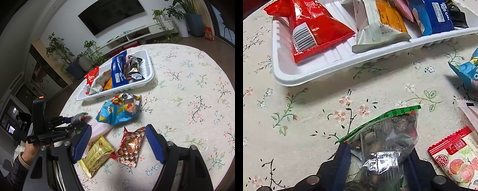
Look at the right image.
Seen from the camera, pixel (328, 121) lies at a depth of 0.142 meters.
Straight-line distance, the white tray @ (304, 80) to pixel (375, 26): 0.075 meters.
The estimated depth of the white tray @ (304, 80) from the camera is 0.129 meters.
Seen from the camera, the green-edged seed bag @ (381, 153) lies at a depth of 0.099 meters.
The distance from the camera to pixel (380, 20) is 0.140 meters.
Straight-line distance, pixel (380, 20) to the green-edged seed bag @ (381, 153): 0.110 meters.
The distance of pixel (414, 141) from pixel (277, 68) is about 0.124 meters.
